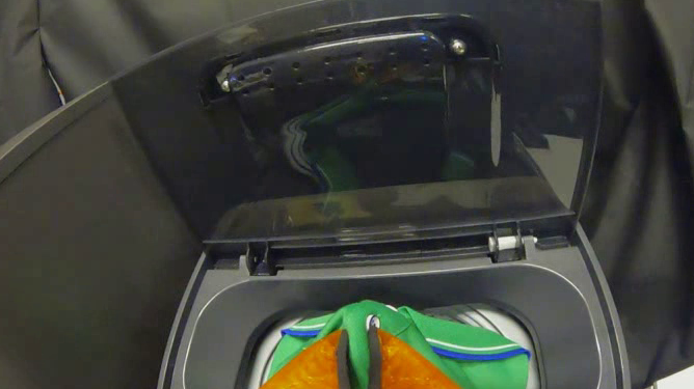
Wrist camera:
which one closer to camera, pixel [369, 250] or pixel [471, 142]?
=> pixel [471, 142]
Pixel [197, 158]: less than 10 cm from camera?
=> no
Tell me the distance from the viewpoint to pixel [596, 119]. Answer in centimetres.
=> about 20 cm
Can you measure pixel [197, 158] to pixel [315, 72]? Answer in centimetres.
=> about 14 cm
